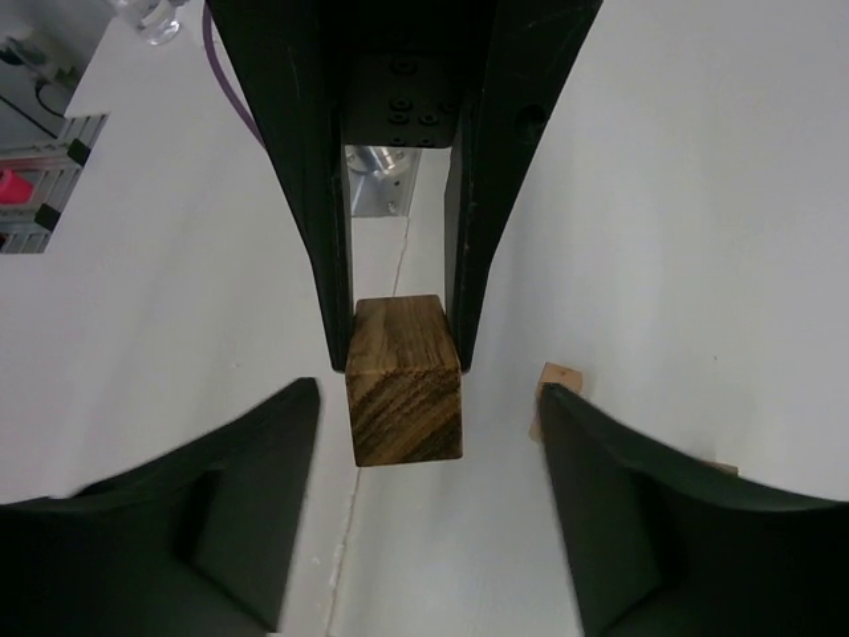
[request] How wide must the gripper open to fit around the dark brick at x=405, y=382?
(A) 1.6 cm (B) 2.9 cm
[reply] B
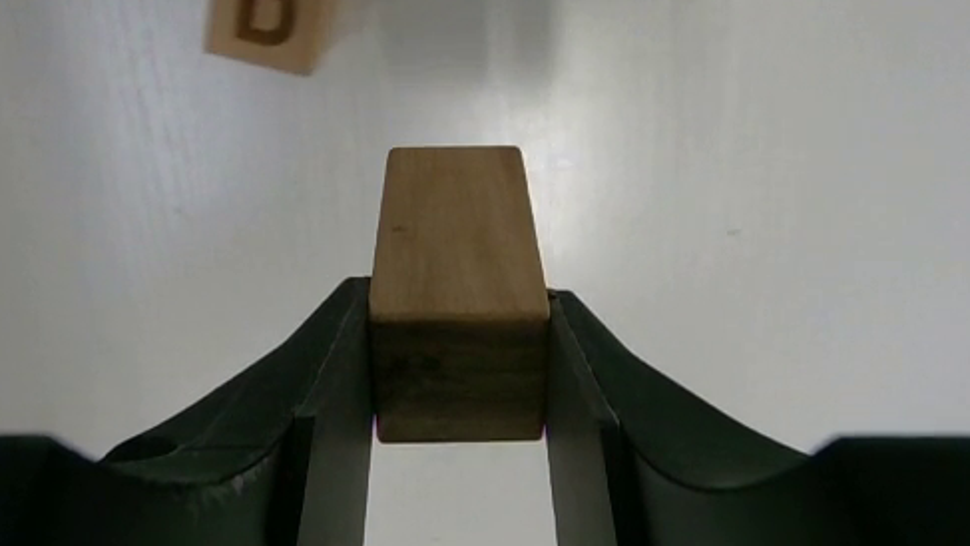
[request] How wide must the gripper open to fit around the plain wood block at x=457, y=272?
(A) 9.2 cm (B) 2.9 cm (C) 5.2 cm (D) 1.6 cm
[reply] B
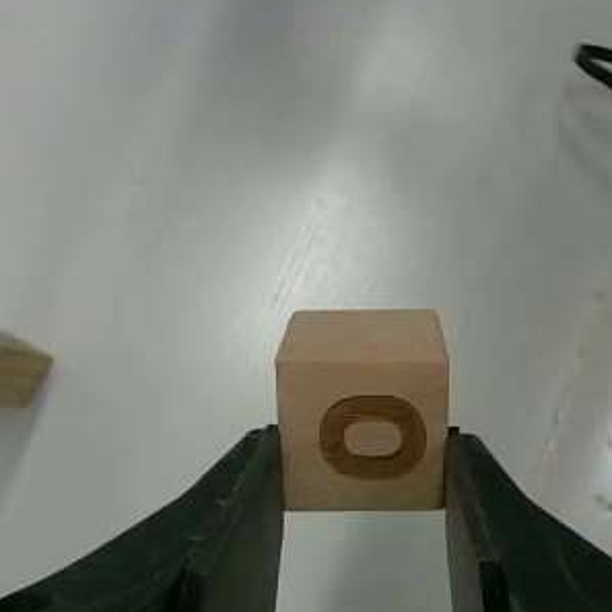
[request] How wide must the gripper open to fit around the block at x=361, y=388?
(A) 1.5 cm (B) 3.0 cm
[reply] B
